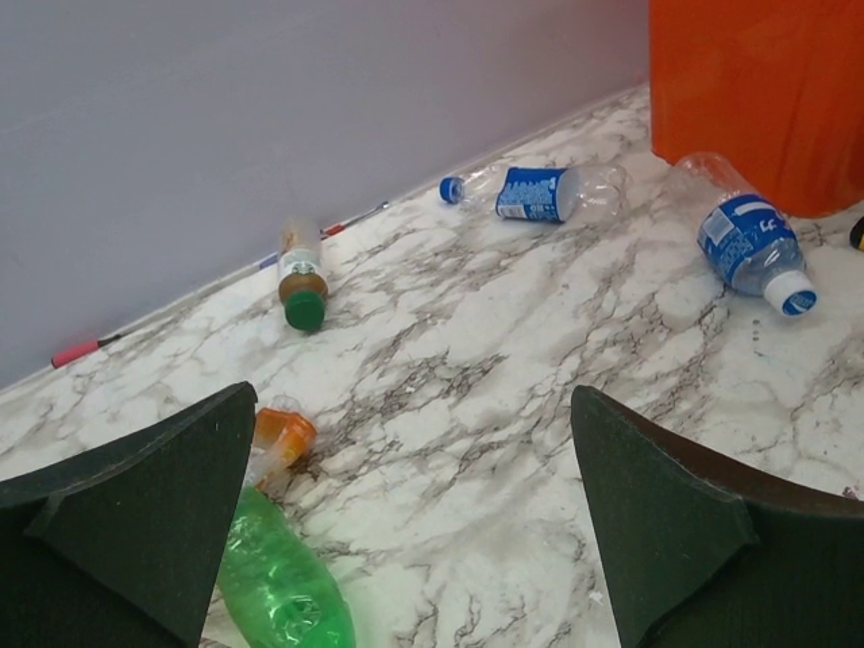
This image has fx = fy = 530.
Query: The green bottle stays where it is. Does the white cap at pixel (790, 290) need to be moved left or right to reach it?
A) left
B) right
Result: A) left
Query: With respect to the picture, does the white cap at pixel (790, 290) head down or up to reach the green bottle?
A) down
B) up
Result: A) down
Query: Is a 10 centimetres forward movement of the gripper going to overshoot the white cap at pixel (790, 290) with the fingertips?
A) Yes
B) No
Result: B) No
